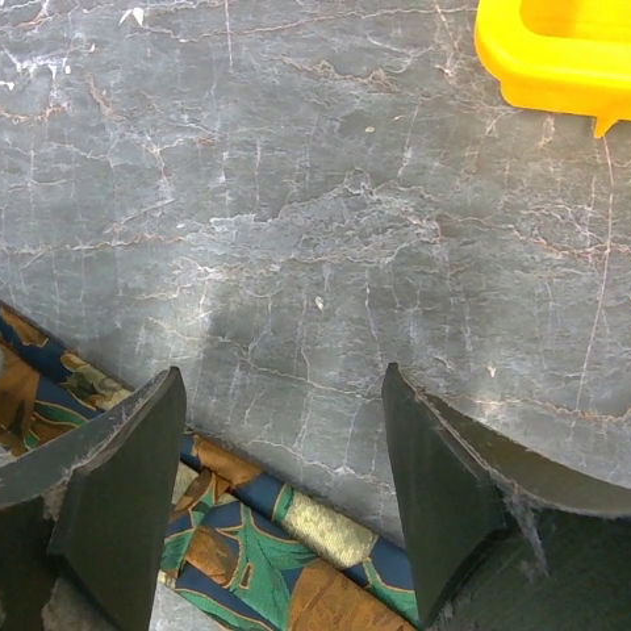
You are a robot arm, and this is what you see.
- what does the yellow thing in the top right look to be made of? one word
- Plastic
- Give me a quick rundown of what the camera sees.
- The view looks down on a grey, veined surface, with two dark gripper fingers coming in from the bottom corners. A patterned piece of cloth runs across the lower left, partly behind the fingers. Part of a bright yellow object with a raised rim is visible at the top right.
- Compute the lateral displacement of the point at pixel (x=260, y=539) from the center of the fingertips.
- left: 1.0 cm
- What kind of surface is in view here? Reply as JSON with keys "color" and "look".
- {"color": "grey", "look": "stone-like with pale veins"}
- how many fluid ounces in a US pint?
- 16 US fluid ounces
